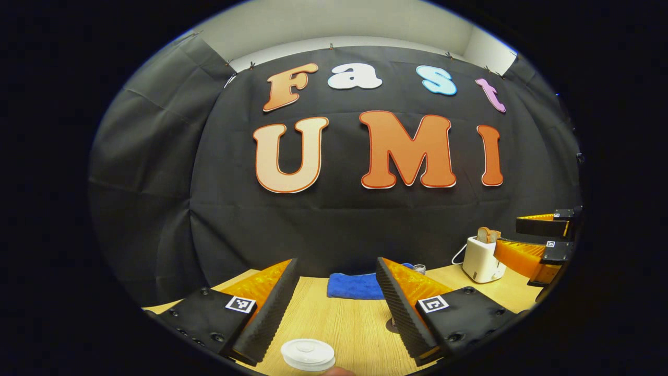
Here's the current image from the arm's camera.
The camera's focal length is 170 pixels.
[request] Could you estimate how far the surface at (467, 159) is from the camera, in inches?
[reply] 18.7 inches.
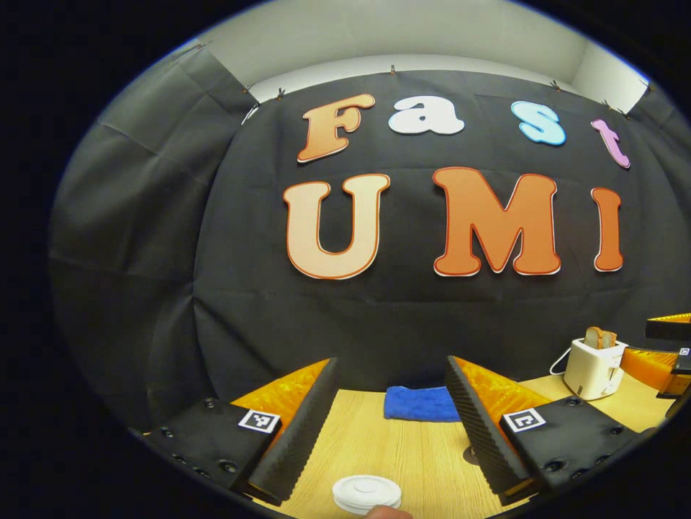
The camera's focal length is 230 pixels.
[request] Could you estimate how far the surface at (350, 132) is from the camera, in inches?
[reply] 26.4 inches.
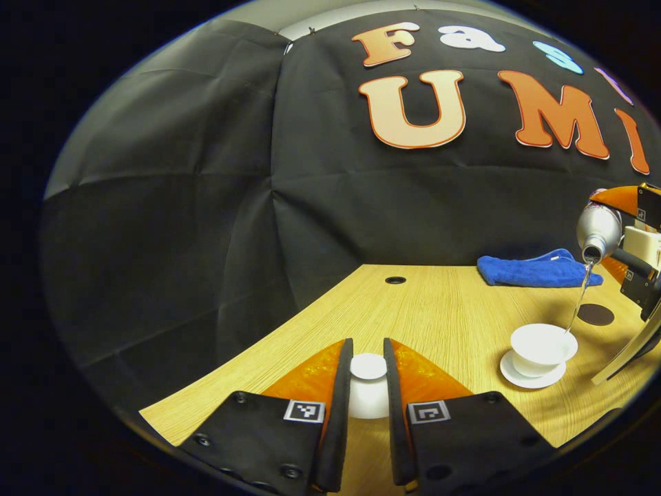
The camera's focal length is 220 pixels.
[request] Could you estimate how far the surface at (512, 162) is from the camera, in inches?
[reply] 16.4 inches.
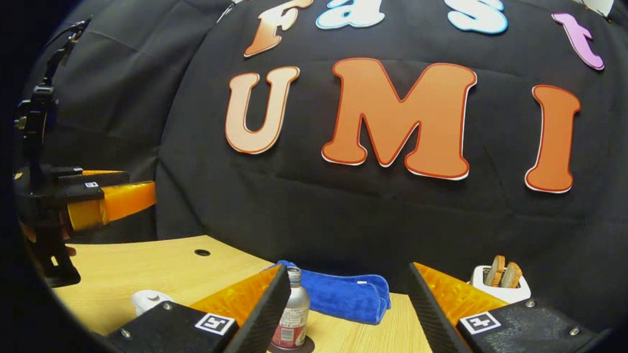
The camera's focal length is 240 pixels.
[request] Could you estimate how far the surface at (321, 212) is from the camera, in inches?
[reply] 22.3 inches.
